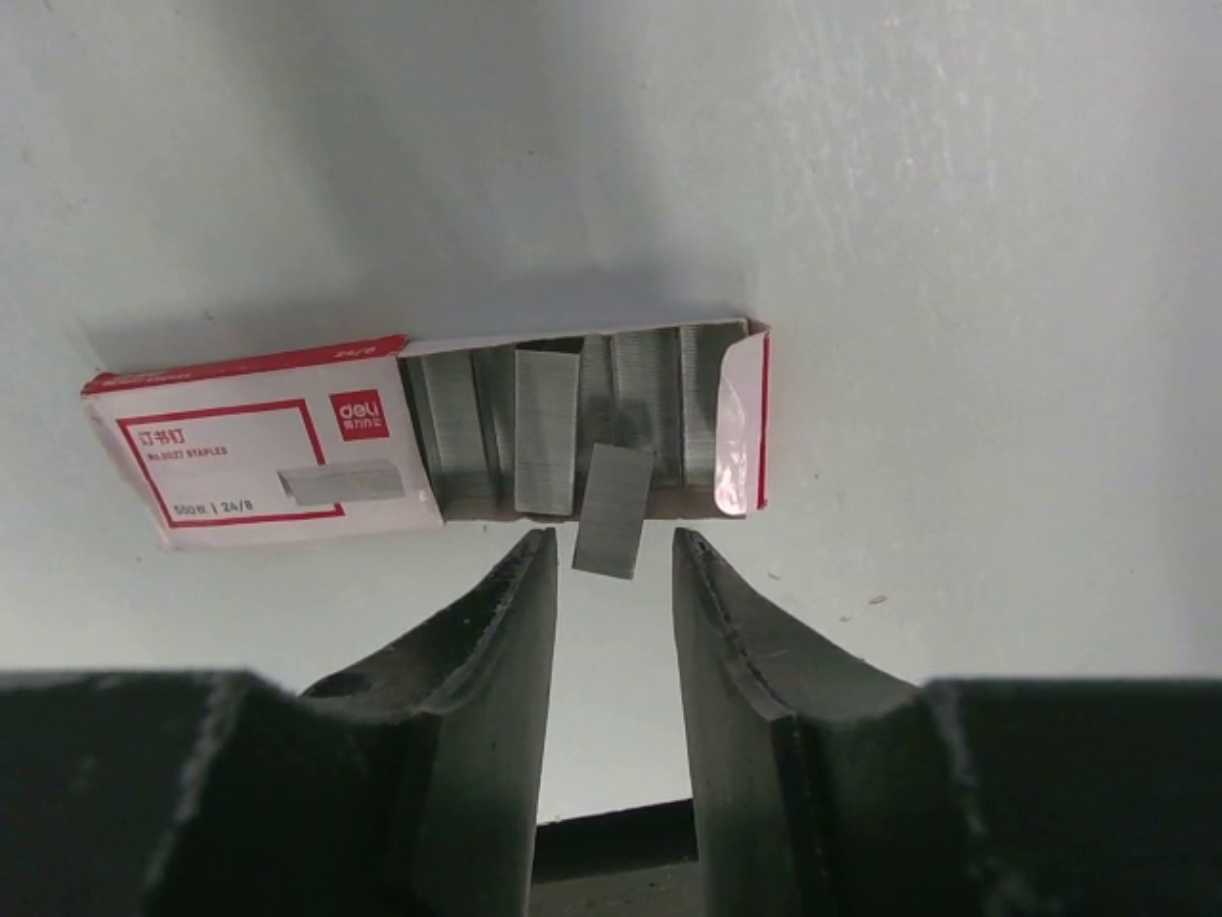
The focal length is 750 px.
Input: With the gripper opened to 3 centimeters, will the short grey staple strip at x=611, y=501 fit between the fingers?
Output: yep
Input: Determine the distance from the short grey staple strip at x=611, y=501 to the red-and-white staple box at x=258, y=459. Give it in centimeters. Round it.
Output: It's about 7 centimeters.
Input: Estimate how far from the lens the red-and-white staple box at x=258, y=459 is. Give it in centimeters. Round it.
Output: About 15 centimeters.
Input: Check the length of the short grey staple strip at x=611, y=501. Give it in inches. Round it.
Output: Around 1 inch long.
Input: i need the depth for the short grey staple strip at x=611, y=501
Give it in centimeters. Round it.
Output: Estimated at 15 centimeters.
